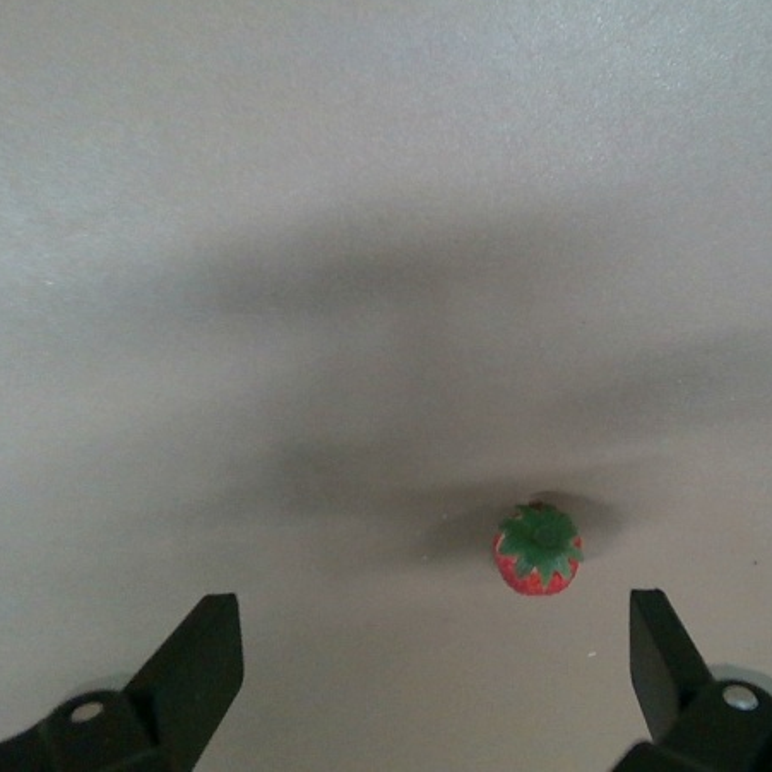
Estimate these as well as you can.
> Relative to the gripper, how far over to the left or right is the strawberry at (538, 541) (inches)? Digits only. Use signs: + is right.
1.3
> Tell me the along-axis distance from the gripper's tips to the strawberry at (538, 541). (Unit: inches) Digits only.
3.1
